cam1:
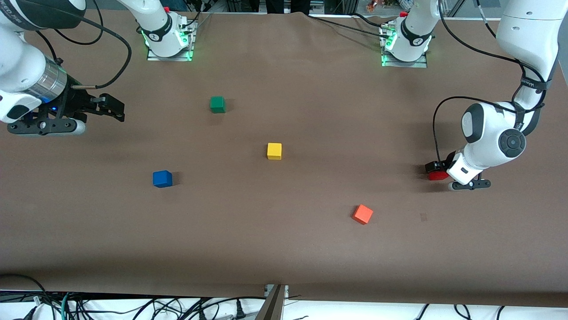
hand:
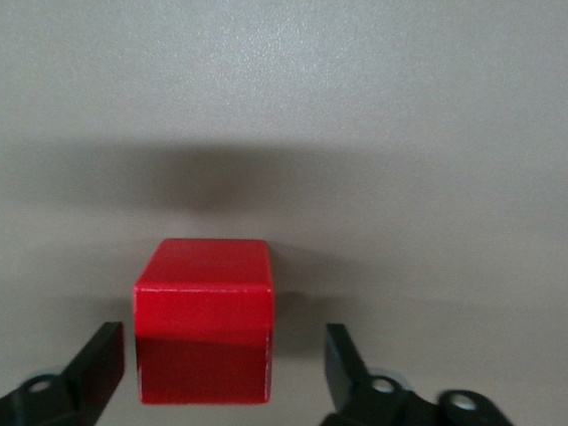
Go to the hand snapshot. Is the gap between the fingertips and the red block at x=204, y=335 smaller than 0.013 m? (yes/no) No
